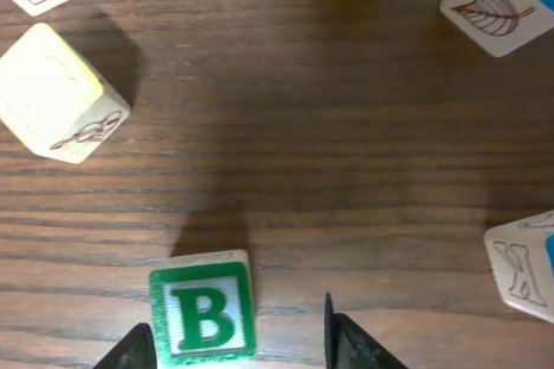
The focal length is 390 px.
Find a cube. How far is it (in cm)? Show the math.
Location: (203, 314)
Edges: (153, 313), (251, 303)
Size in pixels = sqrt((251 - 153)^2 + (313 - 303)^2) = 99 px
Physical size ≈ 3.0 cm
Distance = focal length * physical size / size in pixels = 390 * 3.0 / 99 = 11.8 cm
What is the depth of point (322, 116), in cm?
14.3
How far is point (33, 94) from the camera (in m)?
0.116
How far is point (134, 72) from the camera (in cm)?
14.6
